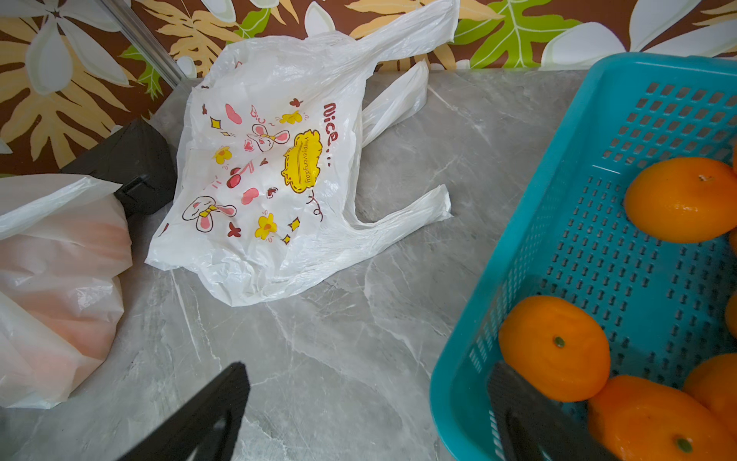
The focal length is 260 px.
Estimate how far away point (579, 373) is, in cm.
18.8
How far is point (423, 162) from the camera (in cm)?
37.2
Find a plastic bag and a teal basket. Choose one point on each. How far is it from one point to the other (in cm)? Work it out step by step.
Plastic bag: pixel (262, 226), depth: about 37.8 cm
Teal basket: pixel (653, 106), depth: about 24.6 cm
Difference in the image plane: about 43.9 cm
Depth difference = 37.8 - 24.6 = 13.2 cm
Straight-line distance = sqrt(difference in the image plane^2 + depth difference^2) = sqrt(43.9^2 + 13.2^2) = 45.8 cm
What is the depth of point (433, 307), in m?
0.28
